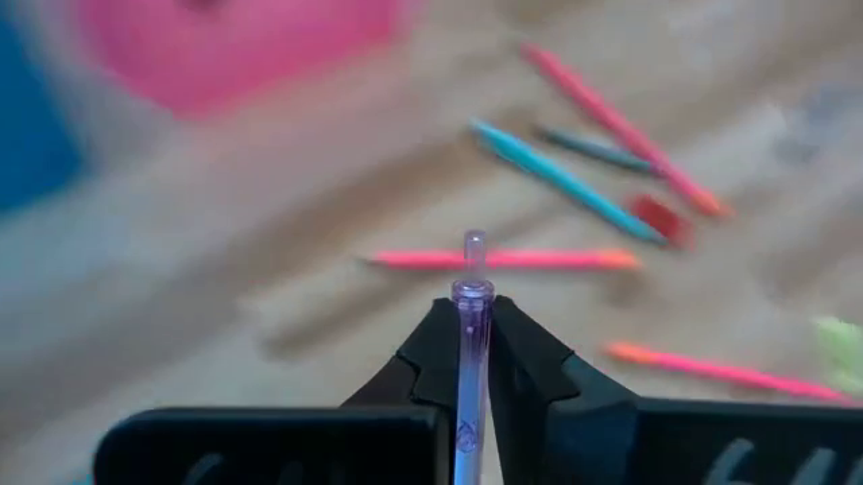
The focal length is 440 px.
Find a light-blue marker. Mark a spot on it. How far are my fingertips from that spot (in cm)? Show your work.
Where the fingertips would meet: pixel (475, 322), depth ≈ 11.0 cm
Light-blue marker: pixel (510, 148), depth ≈ 29.8 cm
Ahead = object depth - fingertip depth = 29.8 - 11.0 = 18.8 cm
Right of the fingertips ≈ 4.2 cm
Down from the fingertips ≈ -8.6 cm
Total distance = √(ahead² + right² + down²) = √(18.8² + 4.2² + (-8.6)²) = 21.1 cm
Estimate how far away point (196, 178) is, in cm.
27.2
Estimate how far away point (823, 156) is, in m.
0.34
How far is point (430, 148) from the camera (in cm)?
29.6
